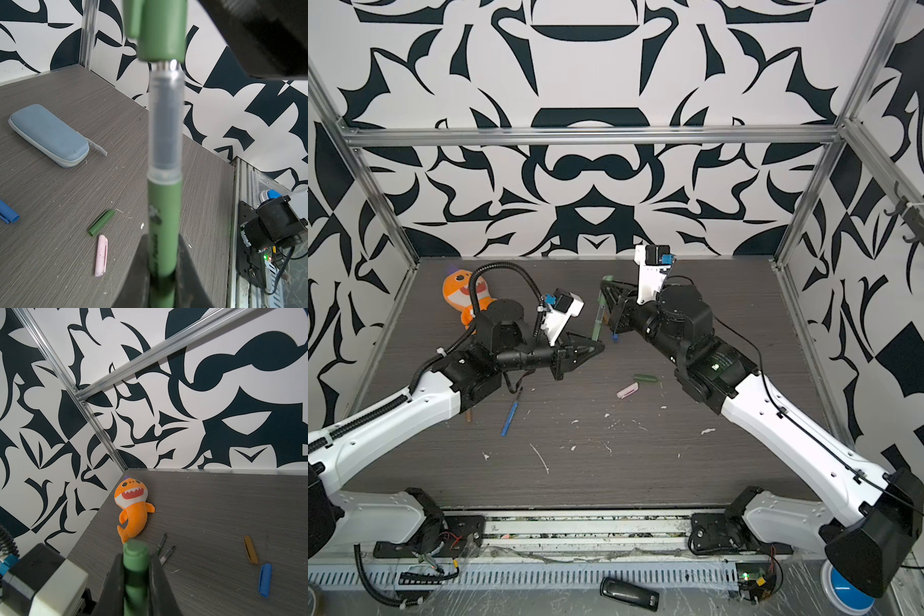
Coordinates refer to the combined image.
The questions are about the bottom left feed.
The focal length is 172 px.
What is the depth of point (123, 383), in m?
0.610
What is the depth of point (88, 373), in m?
0.656
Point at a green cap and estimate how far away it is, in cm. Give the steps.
Position in the image: (135, 552)
Edges: (123, 553), (149, 557)
Apparent size = √((149 - 123)² + (557 - 553)²) = 26 px
Real size ≈ 1.2 cm
Depth = focal length · real size / apparent size = 172 · 1.2 / 26 = 7.9 cm
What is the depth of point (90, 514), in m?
0.828
